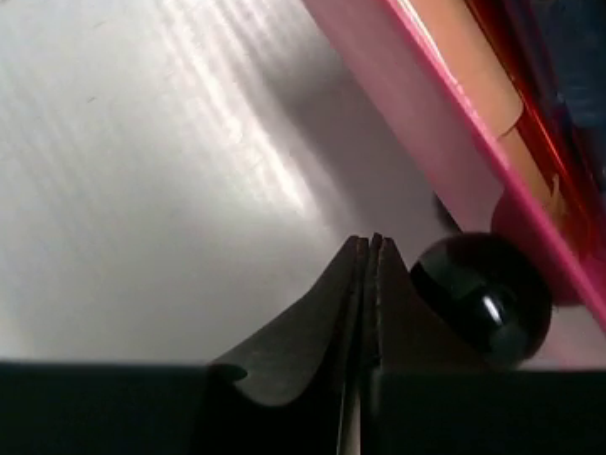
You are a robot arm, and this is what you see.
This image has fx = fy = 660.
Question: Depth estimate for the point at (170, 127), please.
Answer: 21.6 cm.

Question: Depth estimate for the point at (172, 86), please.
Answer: 21.5 cm.

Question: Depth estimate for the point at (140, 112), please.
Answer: 21.5 cm.

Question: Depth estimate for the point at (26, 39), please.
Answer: 21.0 cm.

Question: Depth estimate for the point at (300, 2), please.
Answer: 21.7 cm.

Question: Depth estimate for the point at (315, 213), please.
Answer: 22.2 cm.

